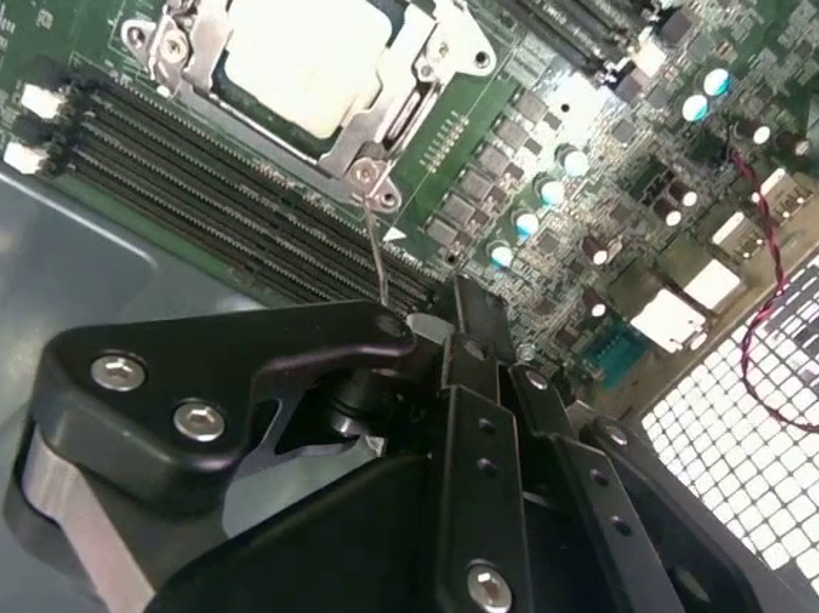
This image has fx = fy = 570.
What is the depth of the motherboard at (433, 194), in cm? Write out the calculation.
Actual span ≈ 26.2 cm
Endpoints: (67, 194), (811, 194)
Span in pixels = 811 - 67 = 744 px
Distance = focal length × actual span / span in pixels = 570 × 26.2 / 744 = 20.1 cm
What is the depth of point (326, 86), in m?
0.181
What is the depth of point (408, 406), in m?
0.114
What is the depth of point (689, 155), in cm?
20.0
